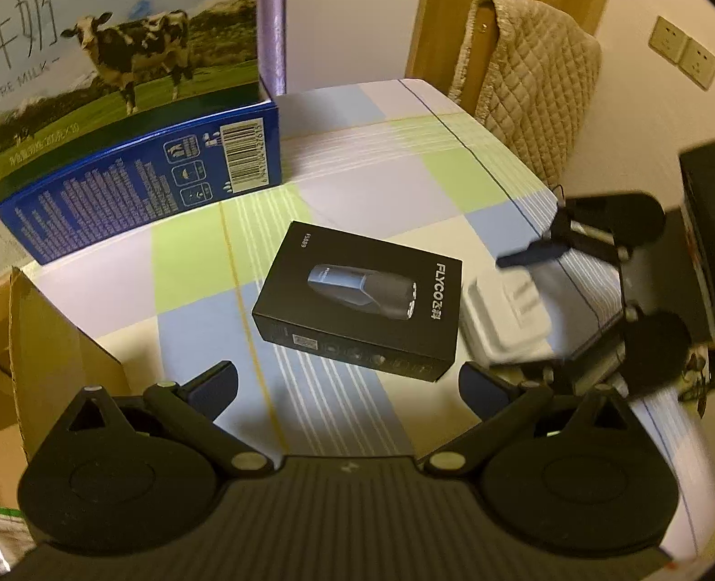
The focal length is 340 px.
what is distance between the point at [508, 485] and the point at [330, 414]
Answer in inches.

around 6.8 in

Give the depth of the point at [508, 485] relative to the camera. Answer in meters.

around 0.050 m

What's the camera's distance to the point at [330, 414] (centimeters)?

around 21.1 cm

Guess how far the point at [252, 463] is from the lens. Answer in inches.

around 2.3 in

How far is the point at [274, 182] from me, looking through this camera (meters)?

around 0.303 m

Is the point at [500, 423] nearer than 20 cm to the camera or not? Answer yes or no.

yes

